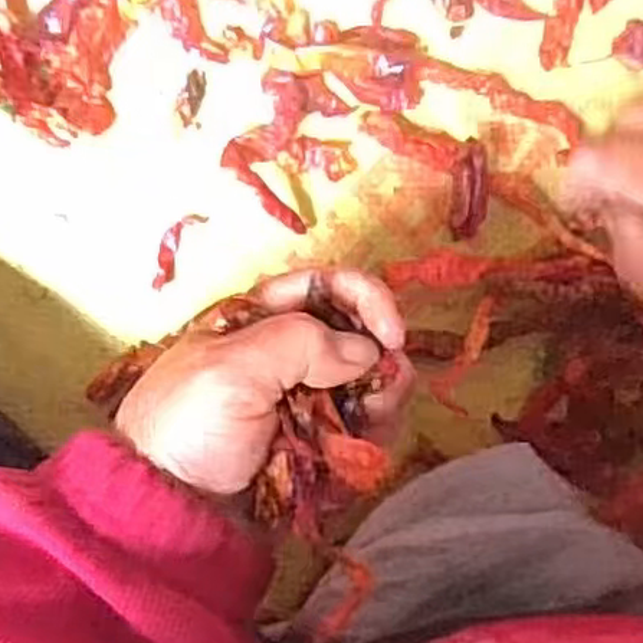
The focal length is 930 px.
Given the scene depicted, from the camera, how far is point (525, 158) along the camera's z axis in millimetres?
402

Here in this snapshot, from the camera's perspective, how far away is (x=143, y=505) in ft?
0.836

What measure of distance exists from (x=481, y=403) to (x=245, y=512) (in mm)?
161

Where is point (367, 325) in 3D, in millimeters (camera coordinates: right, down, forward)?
(14, 2, 280)

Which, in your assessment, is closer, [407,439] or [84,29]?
[84,29]

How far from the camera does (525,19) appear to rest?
1.314 feet

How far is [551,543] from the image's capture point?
37.5cm

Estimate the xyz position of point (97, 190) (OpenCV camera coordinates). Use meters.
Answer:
(-0.090, -0.052, 0.373)

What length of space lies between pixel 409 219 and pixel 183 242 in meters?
0.095

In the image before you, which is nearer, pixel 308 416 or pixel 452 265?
pixel 308 416

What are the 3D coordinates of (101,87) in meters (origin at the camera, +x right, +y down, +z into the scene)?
(-0.089, -0.093, 0.380)

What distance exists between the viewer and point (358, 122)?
392 millimetres

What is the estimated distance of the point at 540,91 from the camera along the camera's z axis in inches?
15.94

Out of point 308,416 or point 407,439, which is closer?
point 308,416

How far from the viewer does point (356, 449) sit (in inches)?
10.26

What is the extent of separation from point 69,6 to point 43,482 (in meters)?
0.192

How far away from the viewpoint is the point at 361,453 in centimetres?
25.9

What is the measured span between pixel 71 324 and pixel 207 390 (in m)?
0.147

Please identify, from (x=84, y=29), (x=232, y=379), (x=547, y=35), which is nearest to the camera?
(x=232, y=379)

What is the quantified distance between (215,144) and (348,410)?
0.510 feet

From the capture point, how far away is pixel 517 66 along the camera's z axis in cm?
40.4

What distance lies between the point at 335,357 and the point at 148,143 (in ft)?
0.513

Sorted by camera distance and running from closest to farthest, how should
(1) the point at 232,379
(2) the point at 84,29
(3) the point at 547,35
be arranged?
(1) the point at 232,379 < (2) the point at 84,29 < (3) the point at 547,35
